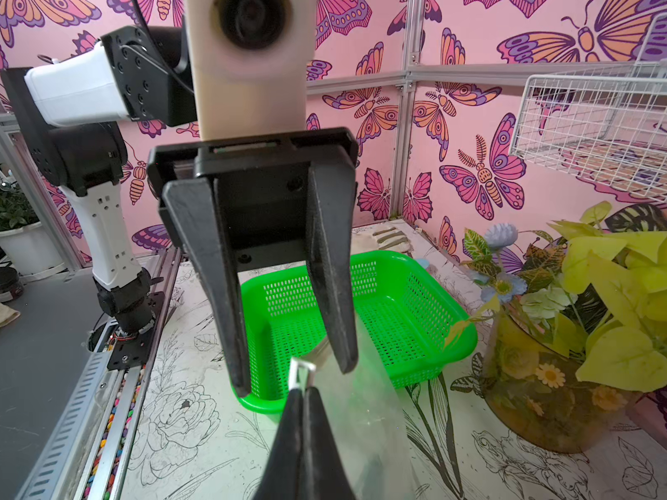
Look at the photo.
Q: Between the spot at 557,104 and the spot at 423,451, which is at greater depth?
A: The spot at 557,104.
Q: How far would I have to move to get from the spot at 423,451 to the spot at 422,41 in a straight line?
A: 85.9 centimetres.
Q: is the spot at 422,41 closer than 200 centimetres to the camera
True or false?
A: True.
